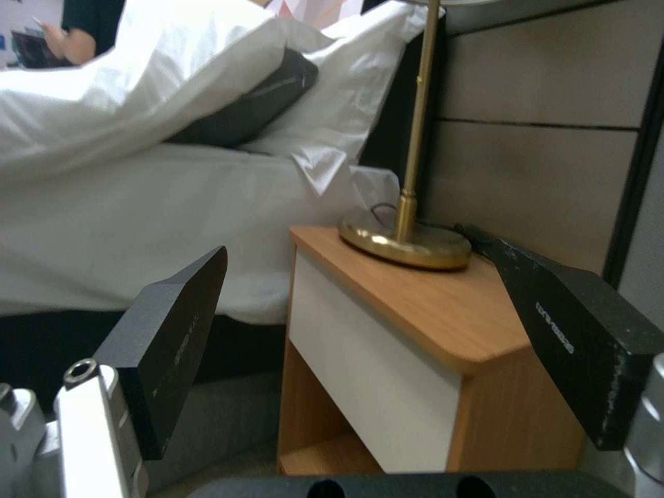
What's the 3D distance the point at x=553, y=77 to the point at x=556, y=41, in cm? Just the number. 4.0
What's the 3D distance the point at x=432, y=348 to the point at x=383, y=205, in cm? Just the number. 37.4
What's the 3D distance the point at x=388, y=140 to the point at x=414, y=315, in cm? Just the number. 44.6
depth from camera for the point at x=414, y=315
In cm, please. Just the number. 36.0
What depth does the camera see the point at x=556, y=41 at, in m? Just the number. 0.518
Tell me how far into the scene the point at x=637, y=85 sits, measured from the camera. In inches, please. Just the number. 17.2
